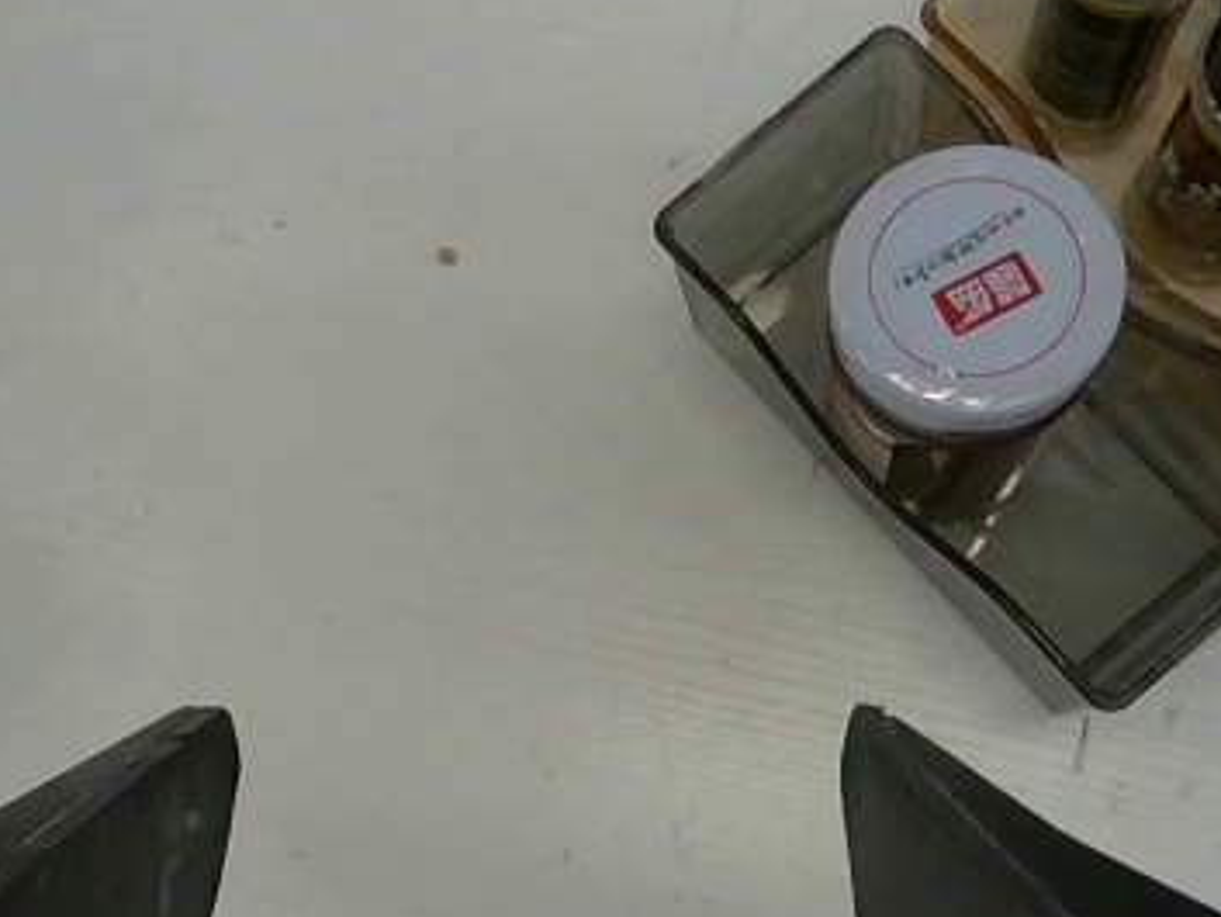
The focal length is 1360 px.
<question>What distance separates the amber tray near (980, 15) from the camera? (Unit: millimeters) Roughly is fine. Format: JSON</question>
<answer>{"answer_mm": 339}</answer>
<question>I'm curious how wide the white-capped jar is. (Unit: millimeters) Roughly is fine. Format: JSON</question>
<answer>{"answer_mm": 59}</answer>
